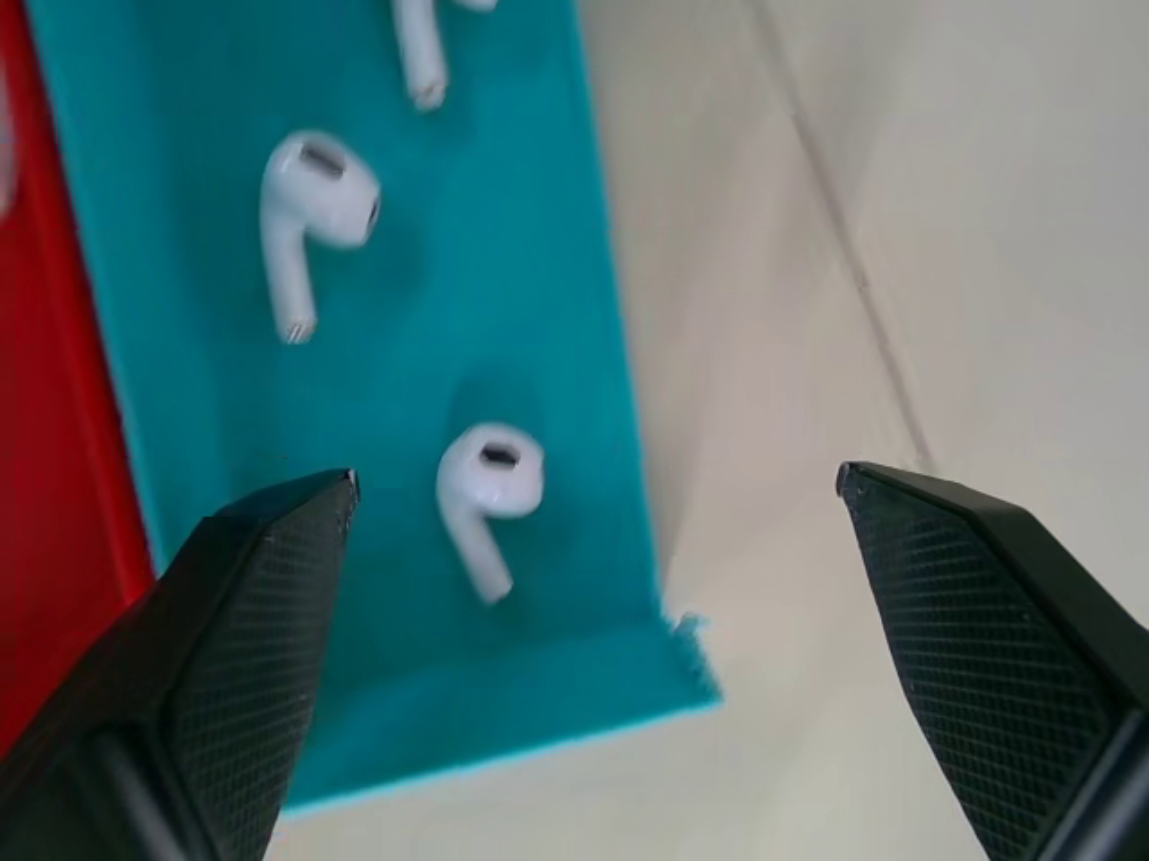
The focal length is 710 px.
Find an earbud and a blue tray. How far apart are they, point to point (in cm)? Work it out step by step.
Earbud: at (485, 501), depth ≈ 14.7 cm
Blue tray: at (218, 413), depth ≈ 14.3 cm
Offset across the image ≈ 5.7 cm
Depth offset = 14.7 - 14.3 = 0.4 cm
Distance = √(offset across the image² + depth offset²) = √(5.7² + 0.4²) = 5.7 cm
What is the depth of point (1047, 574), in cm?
6.5
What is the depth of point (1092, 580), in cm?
6.5
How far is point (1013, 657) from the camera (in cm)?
6.6
